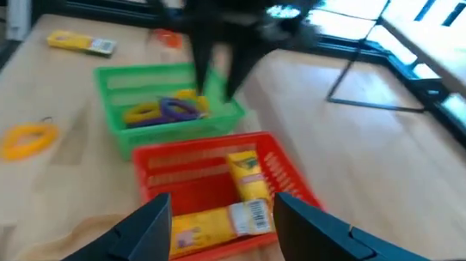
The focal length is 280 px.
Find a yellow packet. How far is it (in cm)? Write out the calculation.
Location: (242, 160)
Edges: (236, 184), (262, 175)
Apparent size = √((262 - 236)² + (184 - 175)²) = 28 px
True size ≈ 2.8 cm
Distance = focal length × true size / apparent size = 280 × 2.8 / 28 = 28.0 cm
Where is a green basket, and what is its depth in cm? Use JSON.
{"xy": [131, 86], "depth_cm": 35.2}
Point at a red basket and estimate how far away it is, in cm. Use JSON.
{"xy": [181, 167], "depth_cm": 28.5}
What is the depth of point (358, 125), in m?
0.449
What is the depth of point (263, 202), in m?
0.254
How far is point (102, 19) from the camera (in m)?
0.519
